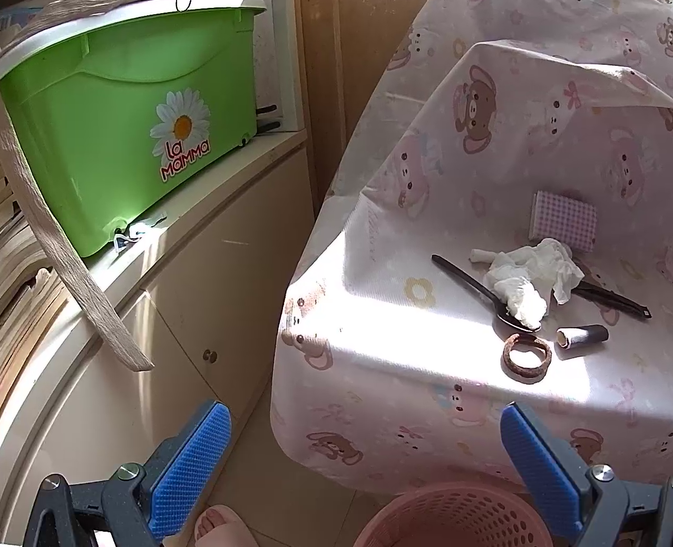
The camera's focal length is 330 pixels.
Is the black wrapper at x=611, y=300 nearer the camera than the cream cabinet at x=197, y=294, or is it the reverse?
black wrapper
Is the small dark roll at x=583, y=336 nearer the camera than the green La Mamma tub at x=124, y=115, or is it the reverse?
small dark roll
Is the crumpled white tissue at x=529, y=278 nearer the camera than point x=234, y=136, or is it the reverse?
crumpled white tissue at x=529, y=278
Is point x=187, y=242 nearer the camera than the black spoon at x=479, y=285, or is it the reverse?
black spoon at x=479, y=285
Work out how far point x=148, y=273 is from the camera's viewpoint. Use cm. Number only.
32.6
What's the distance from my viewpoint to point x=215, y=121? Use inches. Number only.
17.1
